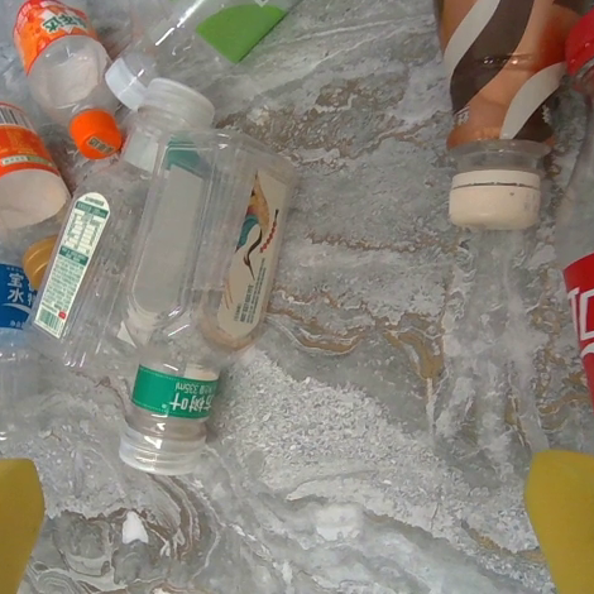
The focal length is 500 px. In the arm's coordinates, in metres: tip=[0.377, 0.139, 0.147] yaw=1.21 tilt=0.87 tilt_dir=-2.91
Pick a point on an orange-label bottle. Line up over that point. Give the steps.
Orange-label bottle: pixel (44, 19)
Going straight down, the gripper lands at: (462, 441)
Gap right in the image ≈ -0.227 m
Gap up in the image ≈ 0.276 m
Image right, in the arm's axes = (cos(yaw), sin(yaw)) = (cos(1.21), sin(1.21)) = (0.353, 0.936)
Image up, in the arm's axes = (-sin(yaw), cos(yaw)) = (-0.936, 0.353)
Move = gap right × image right + gap up × image up = -0.227 × (0.353, 0.936) + 0.276 × (-0.936, 0.353) = (-0.338, -0.115) m
Target = tip + move = (0.377, 0.139) + (-0.338, -0.115) = (0.039, 0.024) m
Length of the move = √((-0.338)² + (-0.115)²) = 0.357 m
Already lined up (within 0.02 m)? 0.357 ≥ 0.02, so no
